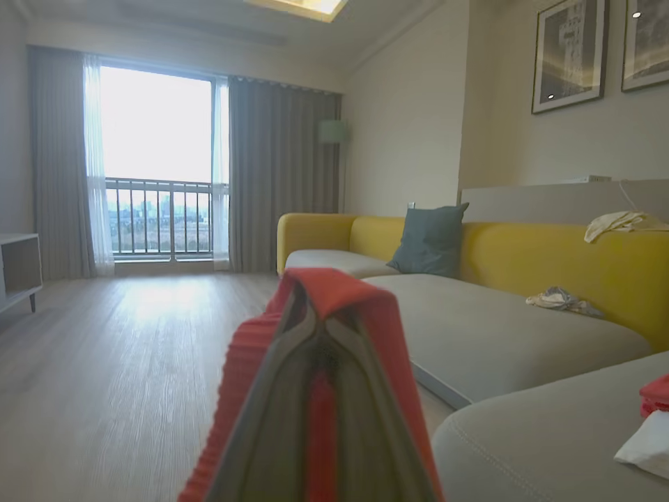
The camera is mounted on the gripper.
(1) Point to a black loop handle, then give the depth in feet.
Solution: black loop handle not visible
